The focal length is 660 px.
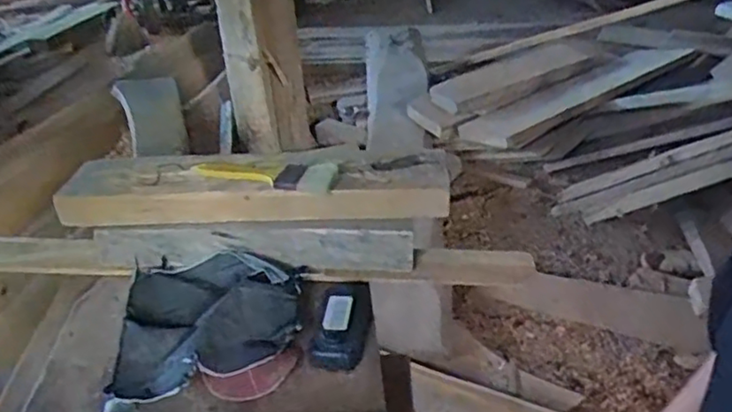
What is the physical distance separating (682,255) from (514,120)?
73.6 cm

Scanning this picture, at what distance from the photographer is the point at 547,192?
2094 millimetres

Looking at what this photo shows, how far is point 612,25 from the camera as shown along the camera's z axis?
2.69 metres

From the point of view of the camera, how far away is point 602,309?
5.529ft

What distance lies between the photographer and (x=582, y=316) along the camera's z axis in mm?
1685

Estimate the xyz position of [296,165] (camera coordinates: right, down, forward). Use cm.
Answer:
(-8.1, -4.7, 76.8)

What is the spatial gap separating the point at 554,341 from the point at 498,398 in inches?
9.46

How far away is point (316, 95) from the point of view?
8.794ft

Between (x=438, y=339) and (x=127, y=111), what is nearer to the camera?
(x=438, y=339)

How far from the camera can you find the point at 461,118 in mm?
2298

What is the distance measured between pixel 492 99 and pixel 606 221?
0.64 meters

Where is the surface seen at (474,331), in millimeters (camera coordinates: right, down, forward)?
(277, 322, 1684)

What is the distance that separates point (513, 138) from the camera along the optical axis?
2.19 meters

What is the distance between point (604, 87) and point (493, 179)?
1.837 ft

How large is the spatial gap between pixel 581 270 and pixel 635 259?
14.7 centimetres

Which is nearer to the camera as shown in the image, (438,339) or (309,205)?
(309,205)

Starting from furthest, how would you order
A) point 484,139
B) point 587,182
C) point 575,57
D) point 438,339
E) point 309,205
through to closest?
point 575,57
point 484,139
point 587,182
point 438,339
point 309,205

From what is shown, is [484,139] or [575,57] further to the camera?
[575,57]

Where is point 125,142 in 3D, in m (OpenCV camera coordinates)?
(-0.837, -0.220, 2.288)

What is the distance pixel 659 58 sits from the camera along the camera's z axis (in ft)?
7.89

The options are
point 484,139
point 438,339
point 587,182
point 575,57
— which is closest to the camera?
point 438,339

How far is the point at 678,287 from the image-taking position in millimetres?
1677

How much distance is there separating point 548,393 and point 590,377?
0.11 meters
